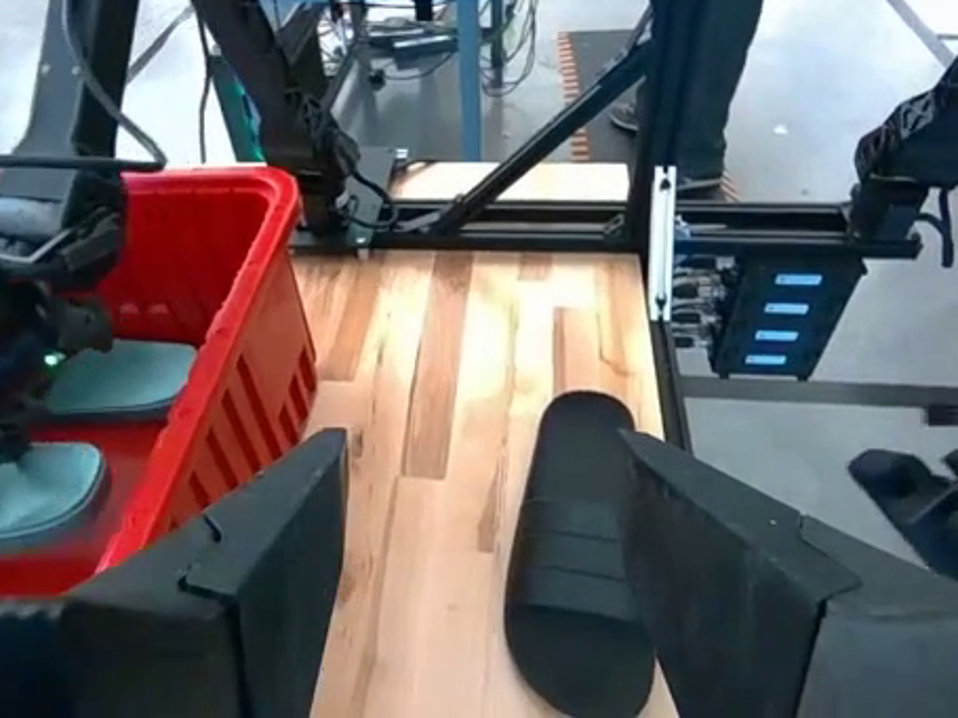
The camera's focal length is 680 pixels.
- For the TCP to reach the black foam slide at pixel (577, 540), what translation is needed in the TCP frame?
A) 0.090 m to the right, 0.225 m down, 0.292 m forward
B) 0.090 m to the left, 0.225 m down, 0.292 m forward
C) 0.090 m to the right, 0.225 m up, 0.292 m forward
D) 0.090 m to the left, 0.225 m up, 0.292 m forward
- A
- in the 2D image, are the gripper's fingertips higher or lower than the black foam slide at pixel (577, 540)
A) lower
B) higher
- B
